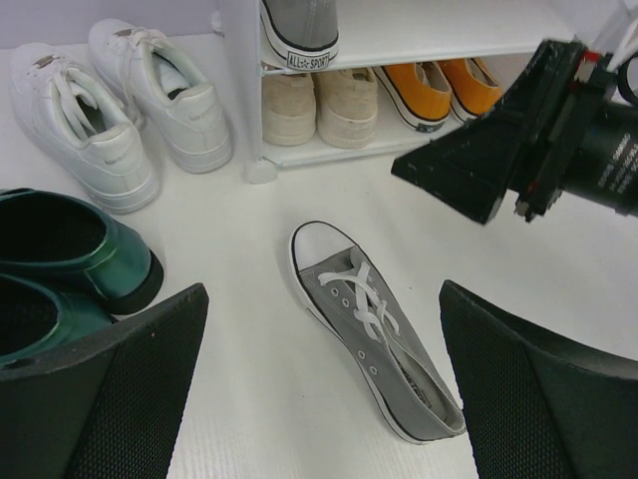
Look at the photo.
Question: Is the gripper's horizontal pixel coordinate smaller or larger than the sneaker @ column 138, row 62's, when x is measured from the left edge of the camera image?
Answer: larger

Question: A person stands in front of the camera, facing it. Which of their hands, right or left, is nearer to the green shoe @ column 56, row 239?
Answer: right

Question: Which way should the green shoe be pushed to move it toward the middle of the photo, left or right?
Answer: right

